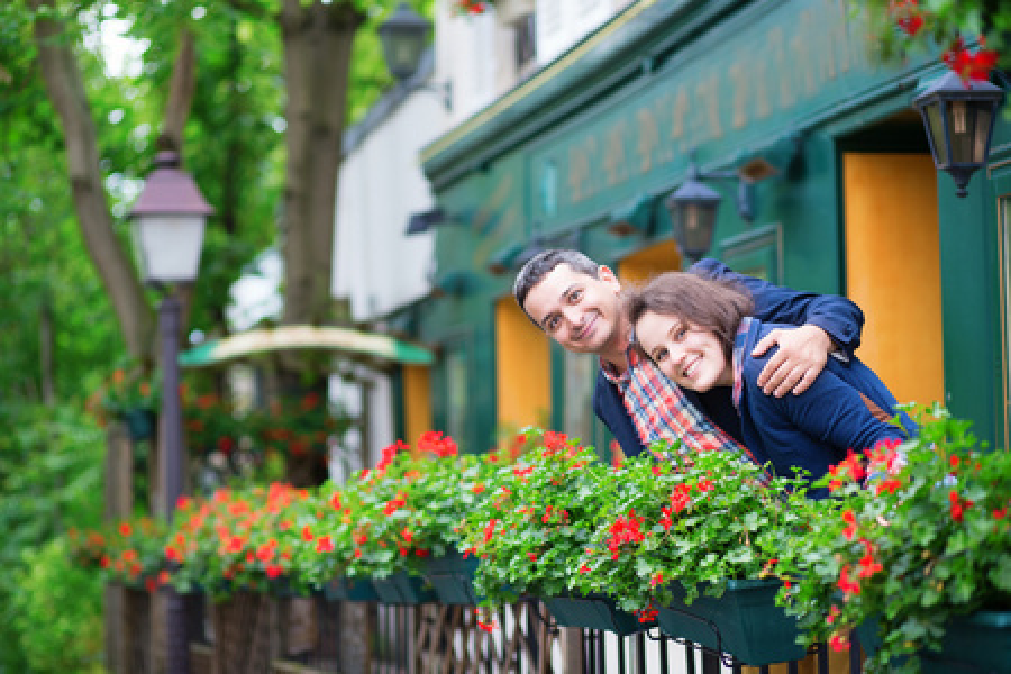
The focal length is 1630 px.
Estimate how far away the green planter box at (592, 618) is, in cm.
482.0
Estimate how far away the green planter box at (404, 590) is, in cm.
650.0
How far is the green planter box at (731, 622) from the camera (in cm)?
391.6
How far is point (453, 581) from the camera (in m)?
6.13
